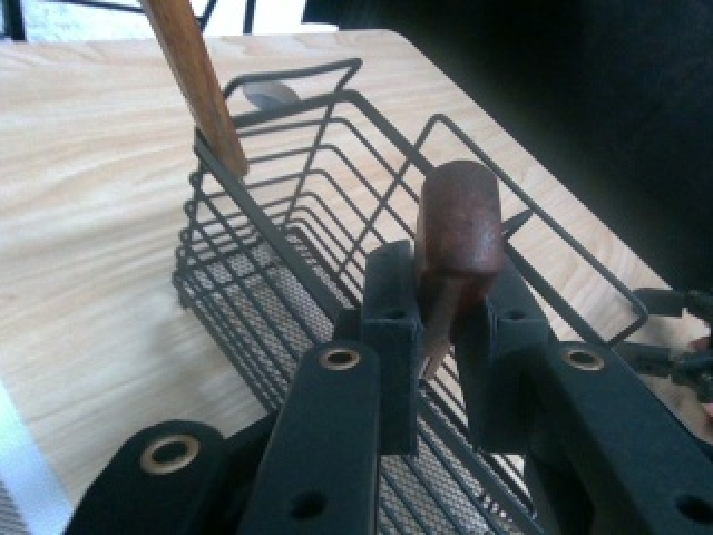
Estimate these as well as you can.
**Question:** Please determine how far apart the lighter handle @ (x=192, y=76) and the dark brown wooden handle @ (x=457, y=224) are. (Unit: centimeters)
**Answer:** 10 cm

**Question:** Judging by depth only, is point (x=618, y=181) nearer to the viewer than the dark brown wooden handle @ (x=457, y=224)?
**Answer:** No

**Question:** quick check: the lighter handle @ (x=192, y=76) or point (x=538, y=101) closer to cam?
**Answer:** The lighter handle @ (x=192, y=76)

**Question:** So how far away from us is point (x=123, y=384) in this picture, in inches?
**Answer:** 9 in

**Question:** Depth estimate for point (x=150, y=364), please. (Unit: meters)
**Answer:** 0.24 m

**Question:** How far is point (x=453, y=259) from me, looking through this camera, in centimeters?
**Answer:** 8 cm

